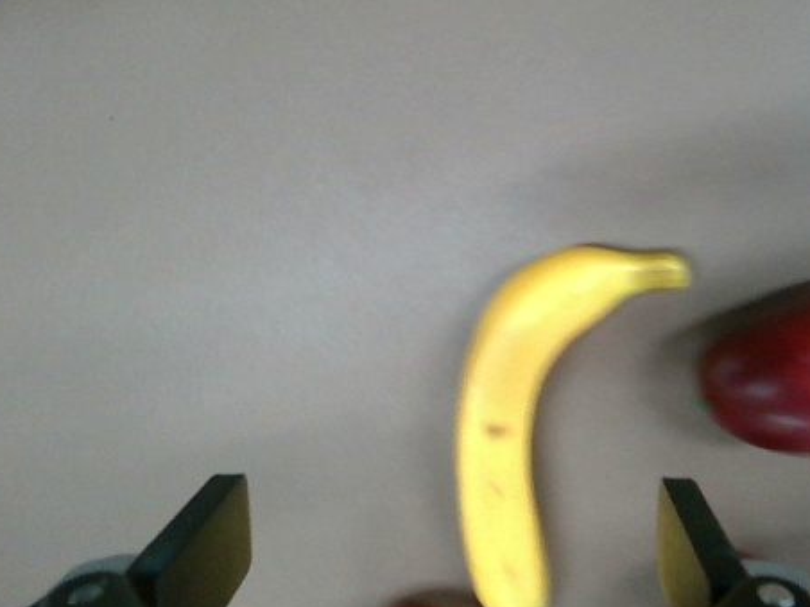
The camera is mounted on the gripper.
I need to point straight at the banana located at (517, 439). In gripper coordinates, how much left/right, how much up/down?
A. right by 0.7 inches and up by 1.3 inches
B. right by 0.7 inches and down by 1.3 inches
B.
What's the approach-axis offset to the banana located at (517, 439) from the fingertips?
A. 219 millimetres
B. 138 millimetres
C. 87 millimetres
B.
